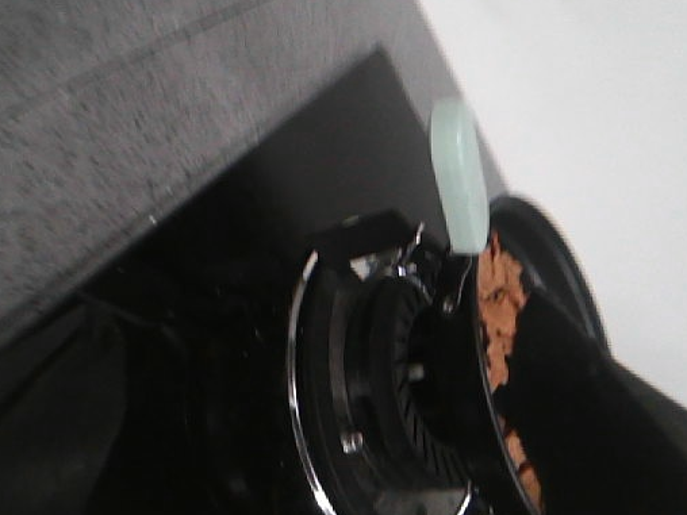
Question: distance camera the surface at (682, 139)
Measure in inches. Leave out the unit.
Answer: 19.5

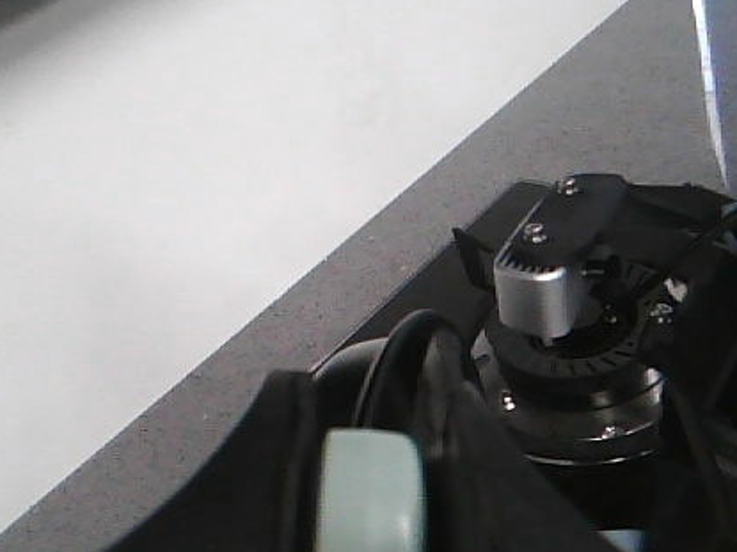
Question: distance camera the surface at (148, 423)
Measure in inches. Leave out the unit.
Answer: 25.5

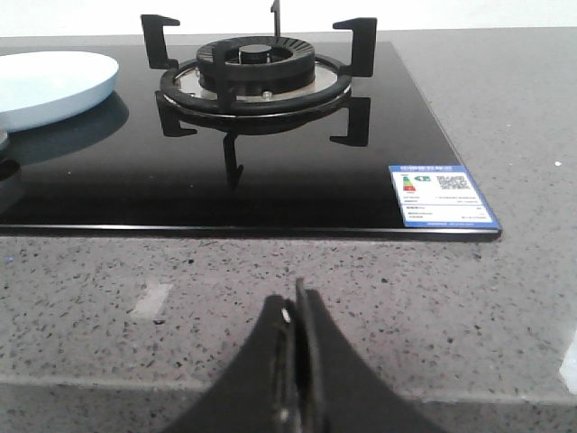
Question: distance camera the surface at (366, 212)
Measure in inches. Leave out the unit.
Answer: 9.3

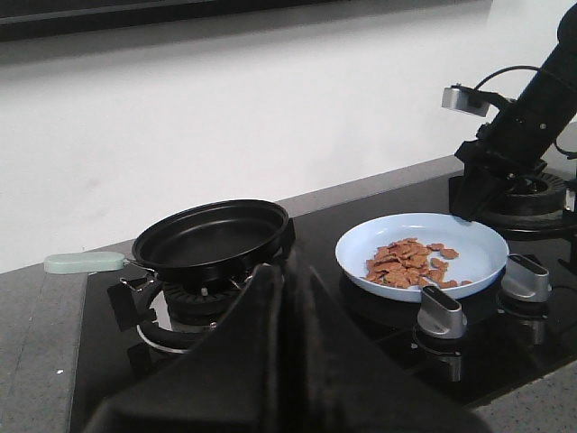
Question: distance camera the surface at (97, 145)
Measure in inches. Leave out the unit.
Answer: 25.9

